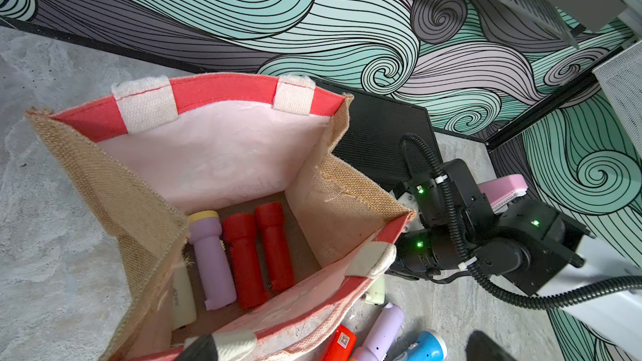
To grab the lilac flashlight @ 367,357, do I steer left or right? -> Right
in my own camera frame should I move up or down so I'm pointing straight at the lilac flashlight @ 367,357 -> Down
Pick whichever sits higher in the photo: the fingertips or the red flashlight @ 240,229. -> The red flashlight @ 240,229
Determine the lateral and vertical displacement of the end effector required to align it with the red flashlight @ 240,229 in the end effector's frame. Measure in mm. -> 141 mm to the left / 115 mm down
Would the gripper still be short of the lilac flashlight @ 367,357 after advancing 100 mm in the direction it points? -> Yes
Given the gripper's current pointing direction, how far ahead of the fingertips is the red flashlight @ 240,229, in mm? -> 240 mm
